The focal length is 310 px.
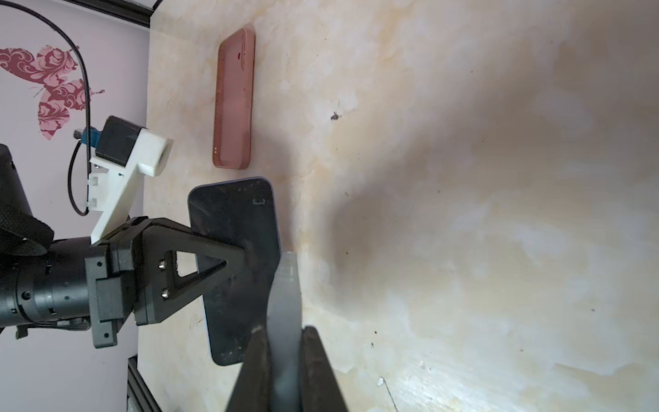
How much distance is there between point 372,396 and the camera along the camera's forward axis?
23.3 cm

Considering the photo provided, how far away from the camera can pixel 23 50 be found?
482mm

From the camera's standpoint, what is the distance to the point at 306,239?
273mm

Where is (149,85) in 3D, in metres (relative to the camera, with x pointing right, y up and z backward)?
(-0.383, 0.238, -0.581)

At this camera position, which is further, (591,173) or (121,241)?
(121,241)

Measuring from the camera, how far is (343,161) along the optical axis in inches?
9.54

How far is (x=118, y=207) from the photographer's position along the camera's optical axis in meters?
0.213

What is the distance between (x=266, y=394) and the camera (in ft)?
0.242

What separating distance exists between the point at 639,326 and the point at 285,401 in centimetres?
14.8

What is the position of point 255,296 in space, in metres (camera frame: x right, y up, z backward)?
(-0.064, -0.070, -0.263)

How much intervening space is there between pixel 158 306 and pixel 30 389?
0.608 meters

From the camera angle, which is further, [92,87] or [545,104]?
[92,87]

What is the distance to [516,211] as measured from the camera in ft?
0.561

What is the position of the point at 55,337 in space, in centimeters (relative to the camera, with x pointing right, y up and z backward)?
(-54.7, -24.6, -56.9)

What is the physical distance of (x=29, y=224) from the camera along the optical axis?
0.629ft

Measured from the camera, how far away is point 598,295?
15.4 centimetres

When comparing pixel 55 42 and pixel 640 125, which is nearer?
pixel 640 125

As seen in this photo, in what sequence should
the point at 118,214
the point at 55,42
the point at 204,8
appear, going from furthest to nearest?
the point at 55,42
the point at 204,8
the point at 118,214

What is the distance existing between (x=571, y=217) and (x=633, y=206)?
19mm

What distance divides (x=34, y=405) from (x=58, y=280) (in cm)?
60.8

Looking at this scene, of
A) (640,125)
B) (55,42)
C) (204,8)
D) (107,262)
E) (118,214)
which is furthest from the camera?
(55,42)

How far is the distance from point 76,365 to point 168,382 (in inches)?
11.12

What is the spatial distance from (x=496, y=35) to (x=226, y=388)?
0.407 m
